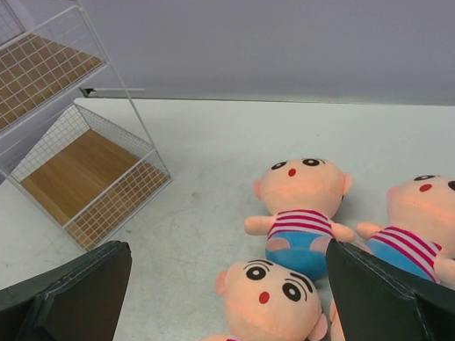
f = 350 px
Prompt: If the peach-skinned stuffed toy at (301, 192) switched sides relative to the gripper, would it end up on the camera's right? Format: JSON
Response: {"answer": "no"}

Prompt: In the camera image, if the gripper moves a little to the left, is it moving toward or away from the peach-skinned stuffed toy? Format: JSON
Response: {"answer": "away from"}

